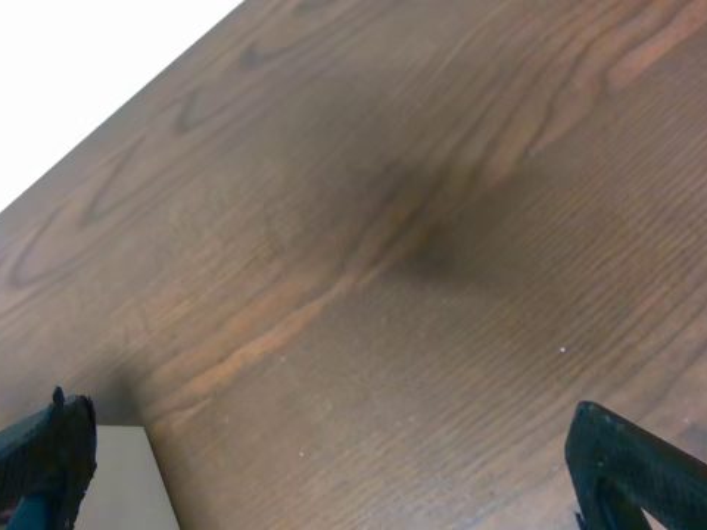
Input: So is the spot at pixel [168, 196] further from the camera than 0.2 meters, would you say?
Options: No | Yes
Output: Yes
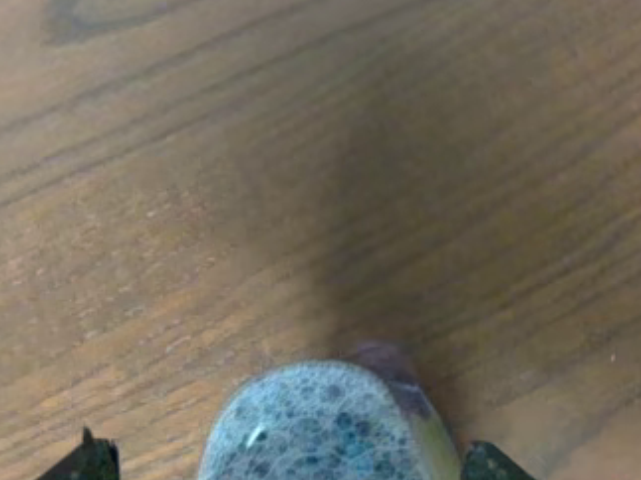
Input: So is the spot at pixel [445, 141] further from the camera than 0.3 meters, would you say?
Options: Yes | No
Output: No
